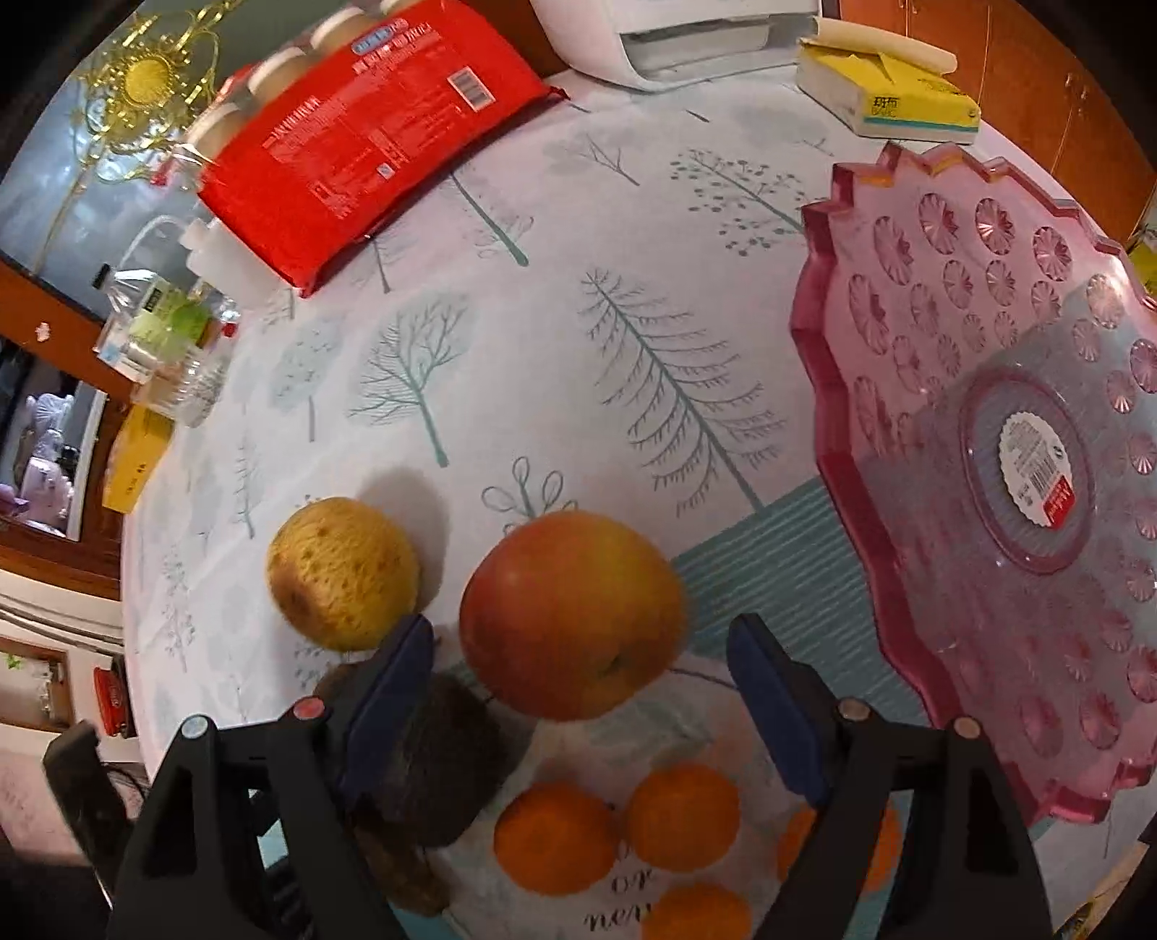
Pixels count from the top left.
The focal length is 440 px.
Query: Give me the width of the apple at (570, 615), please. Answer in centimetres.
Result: 6.4 centimetres
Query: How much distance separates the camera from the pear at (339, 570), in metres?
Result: 0.146 metres
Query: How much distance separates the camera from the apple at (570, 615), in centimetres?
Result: 11.0 centimetres
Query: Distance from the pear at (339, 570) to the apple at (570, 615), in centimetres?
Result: 9.5 centimetres
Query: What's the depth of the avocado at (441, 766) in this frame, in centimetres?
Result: 12.7 centimetres
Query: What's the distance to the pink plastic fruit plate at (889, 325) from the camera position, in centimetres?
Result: 12.5 centimetres
